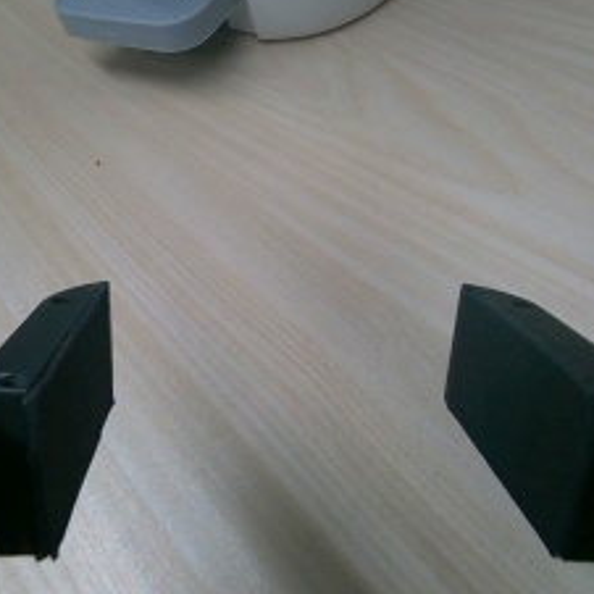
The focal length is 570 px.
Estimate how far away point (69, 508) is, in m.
0.079
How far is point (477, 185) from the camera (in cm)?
16.4
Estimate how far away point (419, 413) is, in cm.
13.3
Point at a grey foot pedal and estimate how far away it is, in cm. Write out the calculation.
Position in the image: (143, 6)
Edges: (56, 7), (235, 7)
Size in pixels = 235 - 56 = 179 px
Physical size: about 6.7 cm
Distance = focal length * physical size / size in pixels = 570 * 6.7 / 179 = 21.3 cm
